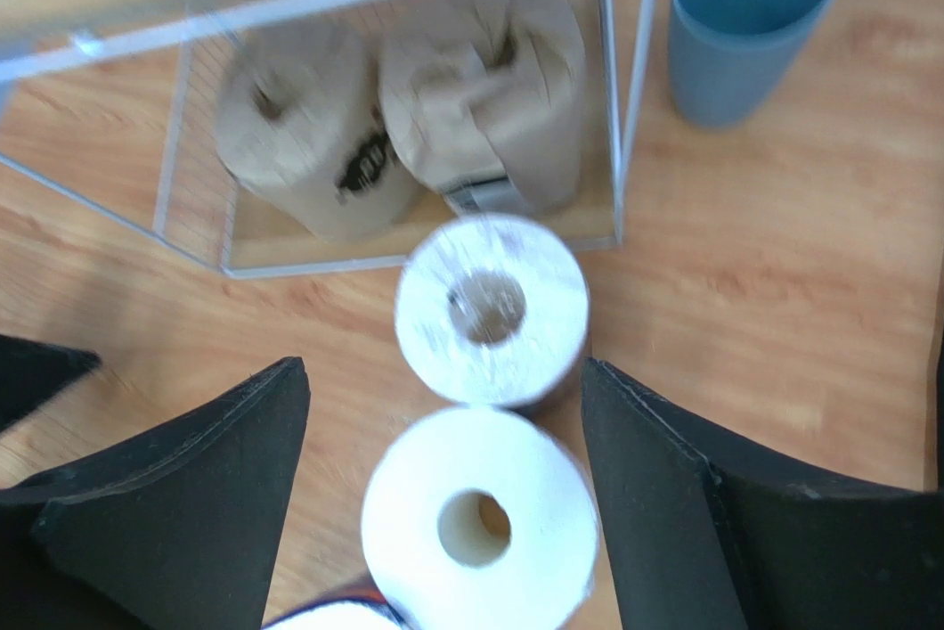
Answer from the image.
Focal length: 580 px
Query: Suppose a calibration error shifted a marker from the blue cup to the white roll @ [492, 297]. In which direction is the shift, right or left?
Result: left
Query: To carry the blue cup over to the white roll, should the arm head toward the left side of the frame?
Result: yes
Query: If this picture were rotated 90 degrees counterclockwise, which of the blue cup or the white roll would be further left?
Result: the blue cup
